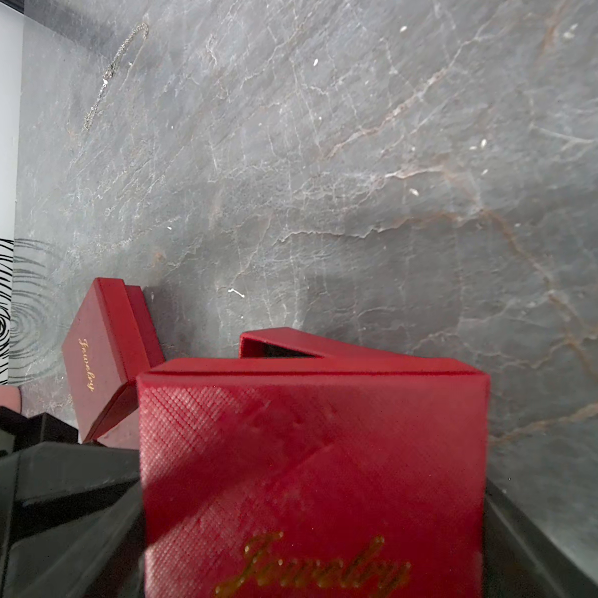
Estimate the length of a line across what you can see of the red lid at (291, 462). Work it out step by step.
Actual span ≈ 8.0 cm
Endpoints: (140, 462), (486, 462)
Span in pixels = 486 - 140 = 346 px
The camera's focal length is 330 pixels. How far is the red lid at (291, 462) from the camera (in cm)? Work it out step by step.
Distance = focal length * actual span / span in pixels = 330 * 8.0 / 346 = 7.6 cm
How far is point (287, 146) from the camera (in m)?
0.179
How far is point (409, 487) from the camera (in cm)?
7.6
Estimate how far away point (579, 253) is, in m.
0.103
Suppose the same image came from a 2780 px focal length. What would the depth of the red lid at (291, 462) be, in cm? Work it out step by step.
Distance = focal length * actual span / span in pixels = 2780 * 8.0 / 346 = 64.3 cm
